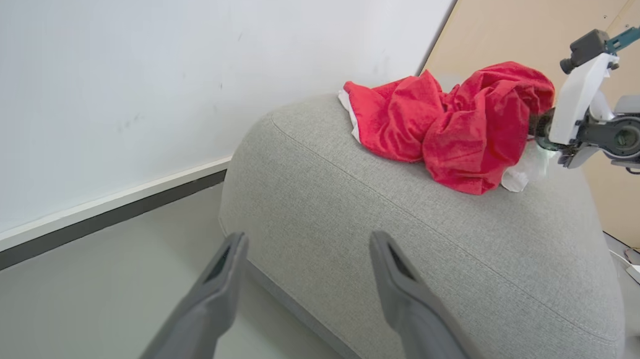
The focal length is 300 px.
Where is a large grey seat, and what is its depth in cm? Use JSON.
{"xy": [463, 258], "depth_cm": 31.0}
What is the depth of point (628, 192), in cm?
114.4
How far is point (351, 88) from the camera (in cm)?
45.4
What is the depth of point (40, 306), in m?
0.41
